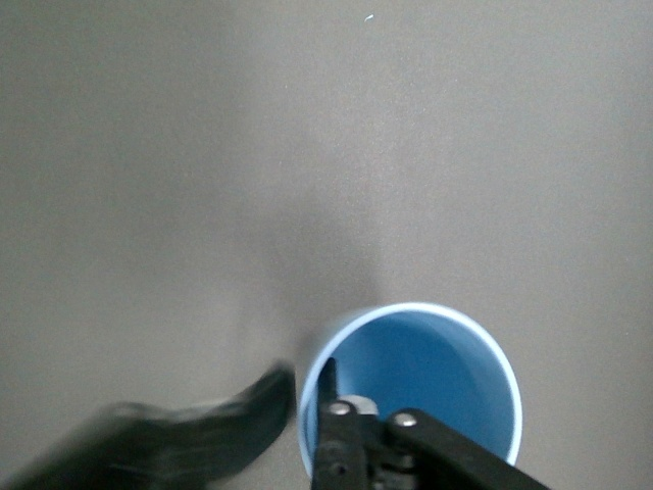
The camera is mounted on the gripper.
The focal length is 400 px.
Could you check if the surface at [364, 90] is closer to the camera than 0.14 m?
Nope
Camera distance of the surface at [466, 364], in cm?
Around 19.9 cm.
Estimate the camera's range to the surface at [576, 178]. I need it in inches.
The depth is 12.0 in.
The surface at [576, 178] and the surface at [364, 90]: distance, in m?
They're about 0.178 m apart.
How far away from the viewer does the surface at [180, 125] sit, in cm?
I'd say 25.5 cm.
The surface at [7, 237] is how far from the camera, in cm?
Around 22.8 cm.
